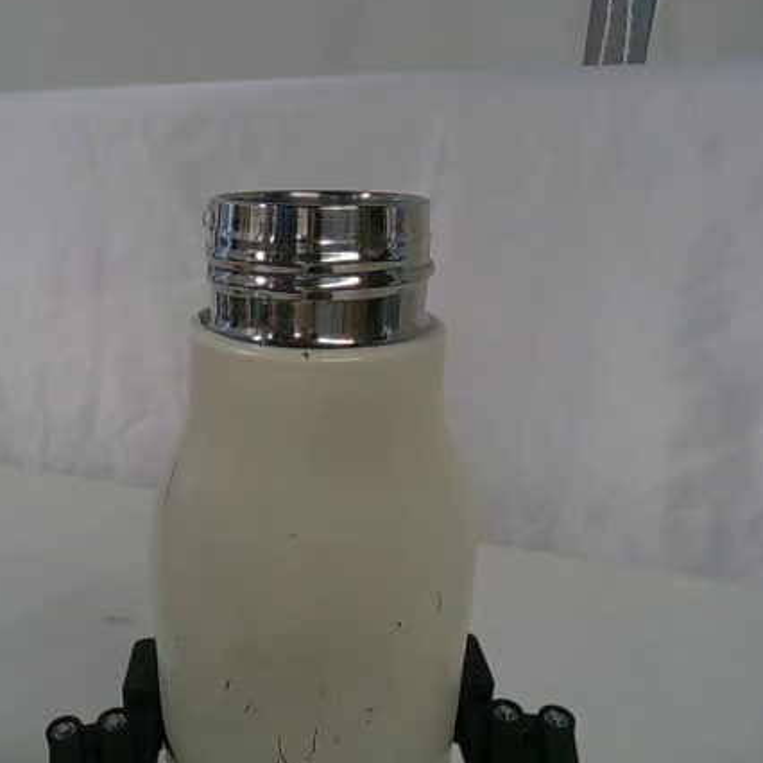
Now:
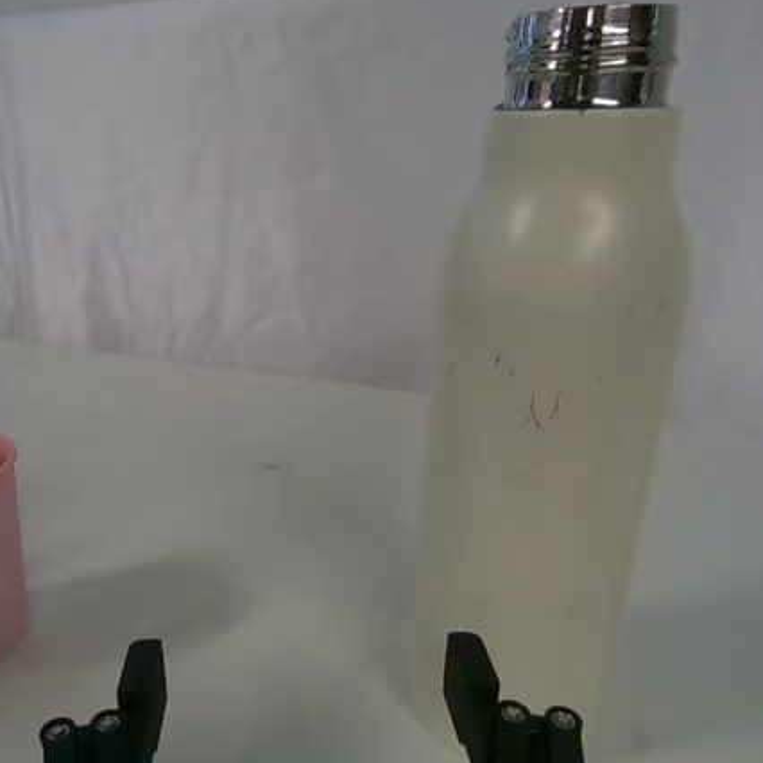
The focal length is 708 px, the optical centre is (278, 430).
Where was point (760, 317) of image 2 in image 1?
[632, 436]
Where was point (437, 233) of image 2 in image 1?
hidden
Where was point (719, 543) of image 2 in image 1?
[580, 719]
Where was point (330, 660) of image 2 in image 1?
out of view
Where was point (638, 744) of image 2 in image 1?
out of view
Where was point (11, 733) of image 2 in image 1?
out of view
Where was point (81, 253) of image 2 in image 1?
out of view
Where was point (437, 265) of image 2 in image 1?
hidden
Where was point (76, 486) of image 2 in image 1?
out of view
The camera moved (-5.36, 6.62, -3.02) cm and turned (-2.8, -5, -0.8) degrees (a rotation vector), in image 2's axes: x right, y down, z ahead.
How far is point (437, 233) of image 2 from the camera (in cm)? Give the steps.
Match in image 1: hidden, so can't triangulate
Depth by eye ≈ 57.4 cm
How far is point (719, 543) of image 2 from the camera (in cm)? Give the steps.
Match in image 1: (580, 719)
Lens distortion: small
Corrected for the turn = (580, 719) rotated by (2.8, 5, 0.8) degrees = (645, 695)
Parallax in y = 695 - 543 = 152 px
Pixels from centre = 695 - 430 = 265 px
Depth = (focal length * move down - pixels from centre * move ahead) / parallax = (708 * 6.62 - 265 * (-3.02)) / 152 = (4686.96 - (-800.3)) / 152 = 5487.26 / 152 = 36.1 cm
